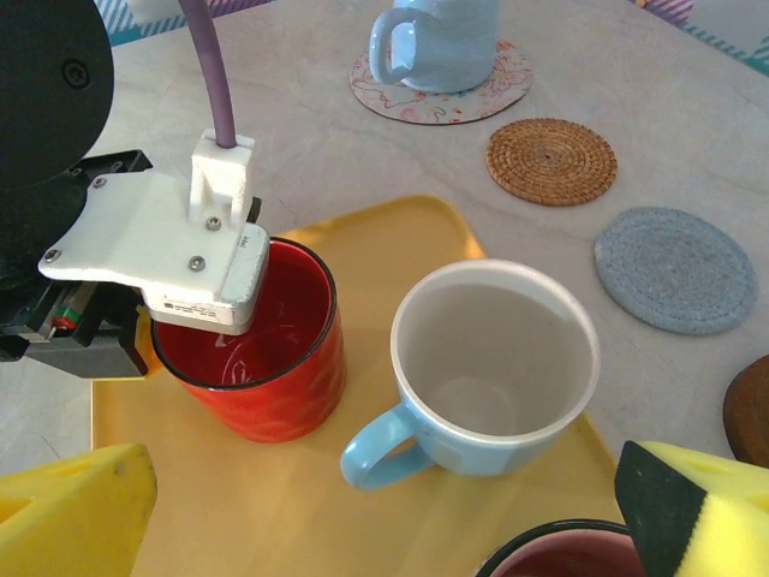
If the grey coaster at (668, 267) were pushed directly toward the centre of the photo, which way would it move in the image, left or right?
a: left b: right
a: left
To back off from the red cup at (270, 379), should the gripper head right or left in the camera's view?
a: right b: left
a: right
With the camera turning rightward, would whatever is at the centre of the current view leave the shot earlier or later than the grey coaster at (668, 267)?
a: earlier b: later
a: earlier
